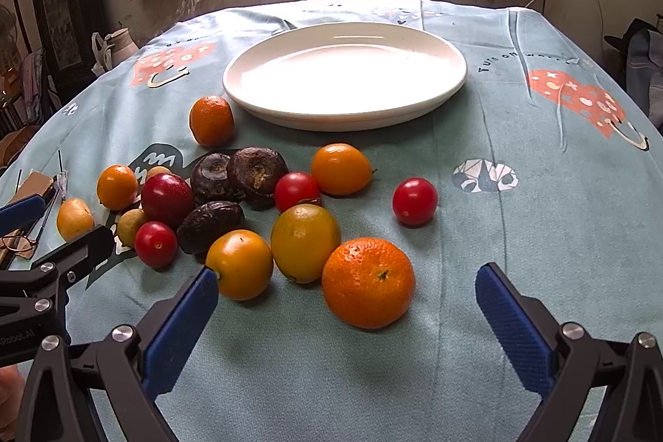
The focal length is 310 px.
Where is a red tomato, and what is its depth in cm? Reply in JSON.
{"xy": [415, 198], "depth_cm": 17.7}
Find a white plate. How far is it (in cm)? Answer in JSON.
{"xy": [337, 74], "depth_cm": 33.4}
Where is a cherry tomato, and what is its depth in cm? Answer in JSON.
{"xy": [156, 242], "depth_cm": 16.2}
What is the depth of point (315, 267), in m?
0.150
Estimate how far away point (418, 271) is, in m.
0.161
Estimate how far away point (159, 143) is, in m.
0.273
